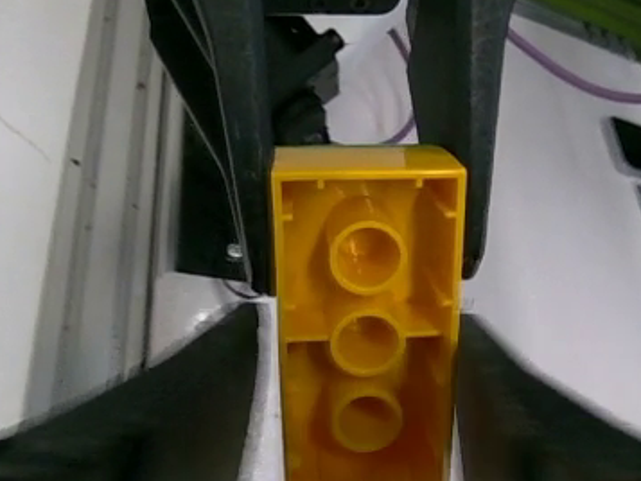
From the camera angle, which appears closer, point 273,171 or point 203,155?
point 273,171

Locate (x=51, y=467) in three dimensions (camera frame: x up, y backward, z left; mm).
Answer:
(-20, -65, 24)

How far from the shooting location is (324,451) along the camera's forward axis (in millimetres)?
133

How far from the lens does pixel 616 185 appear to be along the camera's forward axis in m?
0.736

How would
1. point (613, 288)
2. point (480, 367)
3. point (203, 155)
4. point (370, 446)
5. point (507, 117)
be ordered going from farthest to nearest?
1. point (507, 117)
2. point (613, 288)
3. point (203, 155)
4. point (370, 446)
5. point (480, 367)

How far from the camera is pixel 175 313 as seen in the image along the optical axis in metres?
0.454

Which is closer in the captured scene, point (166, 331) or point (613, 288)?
point (166, 331)

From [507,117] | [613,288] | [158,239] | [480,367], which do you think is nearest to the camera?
[480,367]

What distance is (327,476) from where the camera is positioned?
0.133 m

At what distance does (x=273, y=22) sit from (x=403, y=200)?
0.314 metres

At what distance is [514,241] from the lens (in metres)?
0.627

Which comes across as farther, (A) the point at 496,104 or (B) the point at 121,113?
(B) the point at 121,113

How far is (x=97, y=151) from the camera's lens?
19.68 inches

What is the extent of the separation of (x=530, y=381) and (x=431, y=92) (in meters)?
0.066

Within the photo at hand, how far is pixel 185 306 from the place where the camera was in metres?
0.458

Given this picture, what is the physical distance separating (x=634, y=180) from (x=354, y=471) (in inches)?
28.36

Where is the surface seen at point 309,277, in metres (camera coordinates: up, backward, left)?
(-0.006, -0.122, 0.002)

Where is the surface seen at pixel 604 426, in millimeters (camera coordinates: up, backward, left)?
(-23, -83, -34)

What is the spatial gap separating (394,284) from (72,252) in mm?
372

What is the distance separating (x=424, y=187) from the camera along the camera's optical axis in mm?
120

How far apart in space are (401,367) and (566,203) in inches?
23.89

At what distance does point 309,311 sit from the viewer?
4.86 inches

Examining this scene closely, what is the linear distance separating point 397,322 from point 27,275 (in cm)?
36.3
